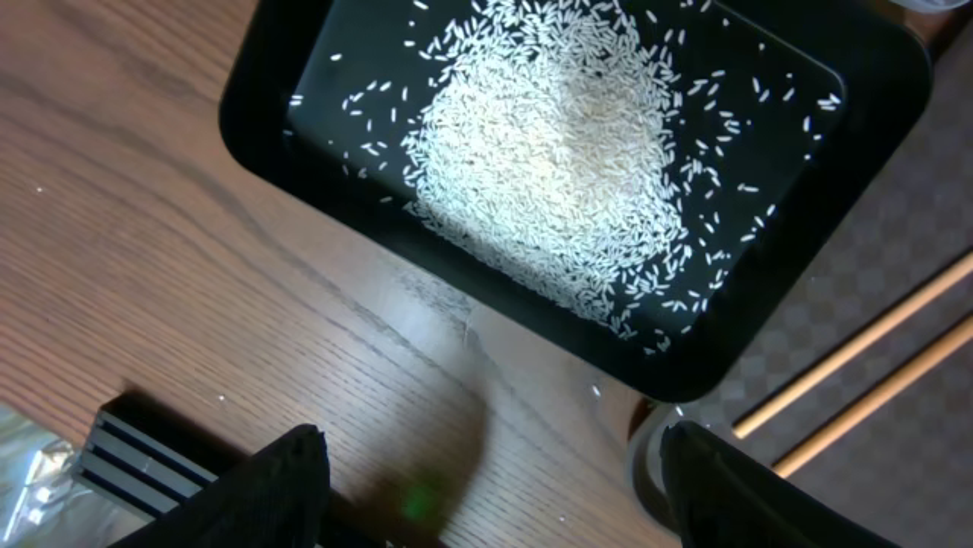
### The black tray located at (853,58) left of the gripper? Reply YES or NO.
NO

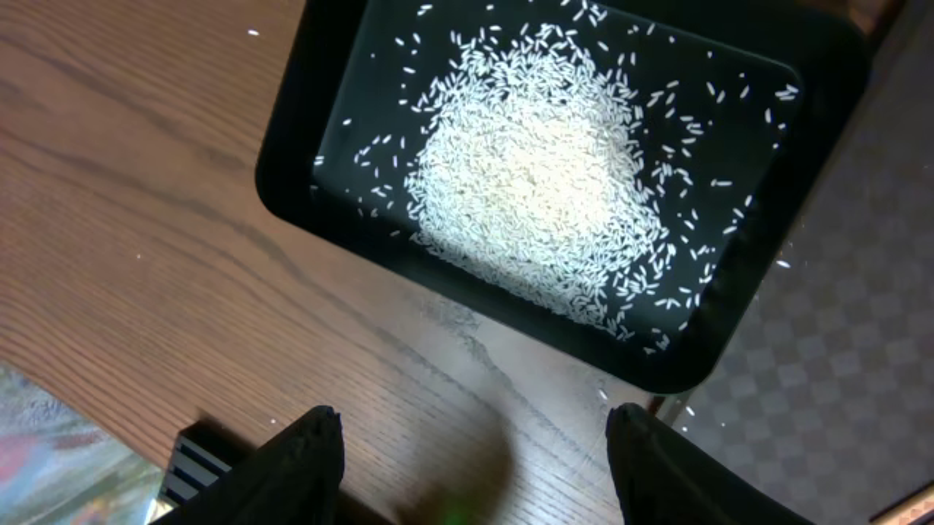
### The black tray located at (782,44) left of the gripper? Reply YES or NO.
NO

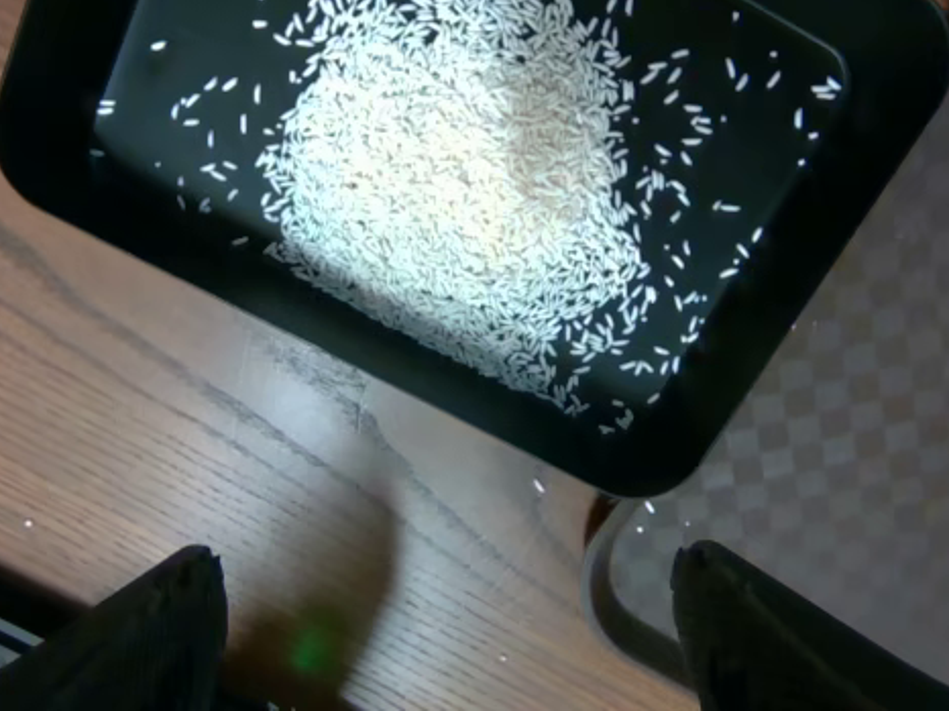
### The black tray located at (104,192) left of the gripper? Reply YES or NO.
YES

